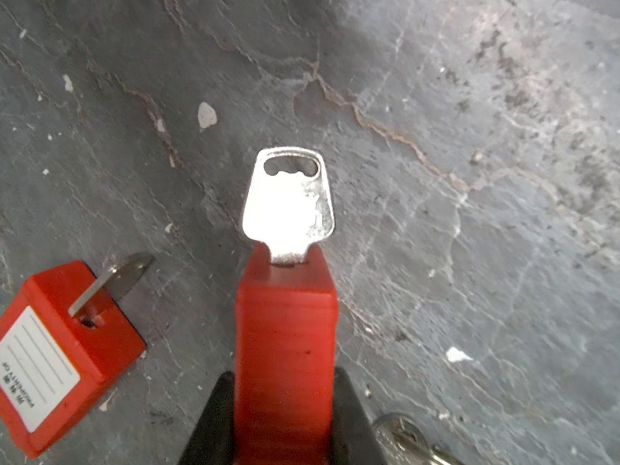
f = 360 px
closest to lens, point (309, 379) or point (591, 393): point (309, 379)
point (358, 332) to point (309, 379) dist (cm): 4
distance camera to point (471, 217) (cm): 10
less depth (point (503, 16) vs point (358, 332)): point (503, 16)
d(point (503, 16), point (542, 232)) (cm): 5
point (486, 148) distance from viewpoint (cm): 10
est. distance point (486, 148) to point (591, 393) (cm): 6
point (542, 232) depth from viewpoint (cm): 10
